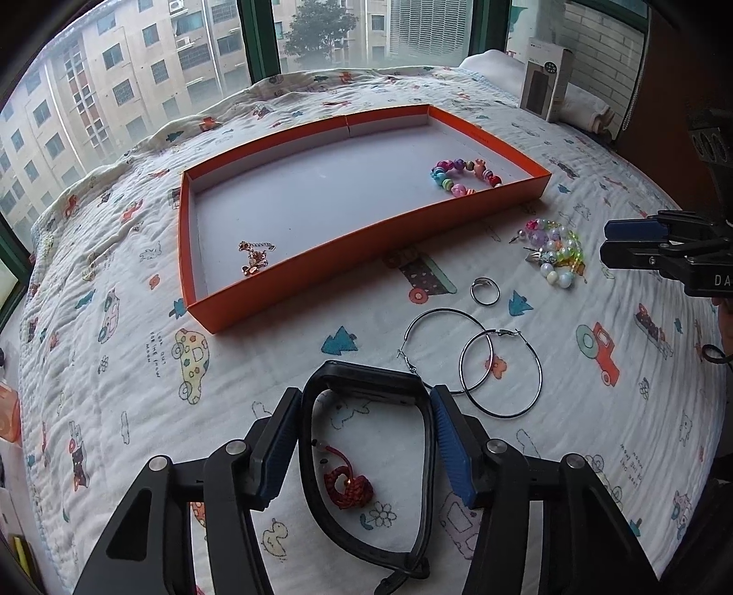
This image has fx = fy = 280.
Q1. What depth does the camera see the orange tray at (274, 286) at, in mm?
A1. 147

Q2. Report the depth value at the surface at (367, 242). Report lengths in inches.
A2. 6.2

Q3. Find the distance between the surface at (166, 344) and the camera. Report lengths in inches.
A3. 5.8

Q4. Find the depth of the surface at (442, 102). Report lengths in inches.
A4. 14.0

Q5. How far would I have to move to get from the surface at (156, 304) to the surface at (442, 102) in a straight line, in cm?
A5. 48.8

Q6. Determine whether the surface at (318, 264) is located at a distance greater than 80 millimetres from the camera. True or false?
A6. true

